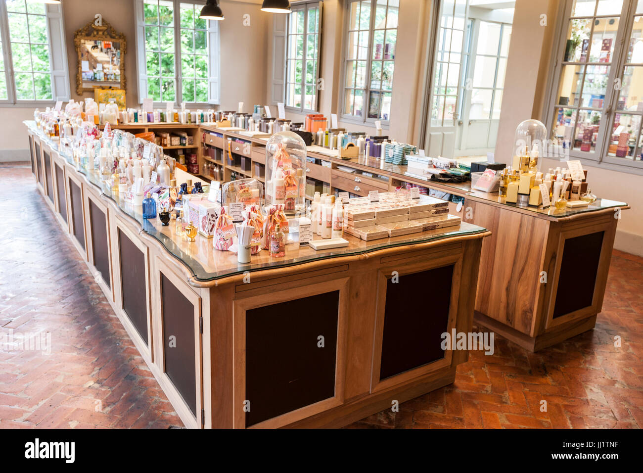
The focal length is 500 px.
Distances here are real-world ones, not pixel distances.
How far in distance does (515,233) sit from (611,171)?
365cm

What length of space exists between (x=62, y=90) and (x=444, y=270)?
10.7 m

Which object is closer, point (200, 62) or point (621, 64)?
point (621, 64)

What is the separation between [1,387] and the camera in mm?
3369

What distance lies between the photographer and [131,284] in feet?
12.3

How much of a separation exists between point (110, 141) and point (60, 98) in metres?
7.37

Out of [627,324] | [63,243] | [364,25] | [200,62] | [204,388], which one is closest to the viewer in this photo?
[204,388]

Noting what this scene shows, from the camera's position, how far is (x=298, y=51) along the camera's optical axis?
12062 millimetres

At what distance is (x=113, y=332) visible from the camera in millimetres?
4168

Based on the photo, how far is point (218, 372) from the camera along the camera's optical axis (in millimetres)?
2518

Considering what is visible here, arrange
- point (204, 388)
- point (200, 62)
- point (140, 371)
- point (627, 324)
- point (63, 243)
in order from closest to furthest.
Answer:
point (204, 388) → point (140, 371) → point (627, 324) → point (63, 243) → point (200, 62)

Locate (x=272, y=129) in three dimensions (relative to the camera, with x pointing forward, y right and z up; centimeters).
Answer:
(821, -80, 174)

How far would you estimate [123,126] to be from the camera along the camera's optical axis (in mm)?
8703

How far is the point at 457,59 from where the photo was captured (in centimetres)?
929

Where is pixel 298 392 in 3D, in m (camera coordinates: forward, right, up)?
(2.82, -0.13, -0.87)

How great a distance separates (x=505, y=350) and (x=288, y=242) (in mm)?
2364

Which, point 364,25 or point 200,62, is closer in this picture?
point 364,25

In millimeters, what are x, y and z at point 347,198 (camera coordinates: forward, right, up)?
(3211, 169, 244)

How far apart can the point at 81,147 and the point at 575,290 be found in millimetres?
5039

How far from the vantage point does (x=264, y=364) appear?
2.66m

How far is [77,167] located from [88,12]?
789 cm

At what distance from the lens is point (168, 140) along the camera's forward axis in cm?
925

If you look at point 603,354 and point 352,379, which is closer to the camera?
point 352,379
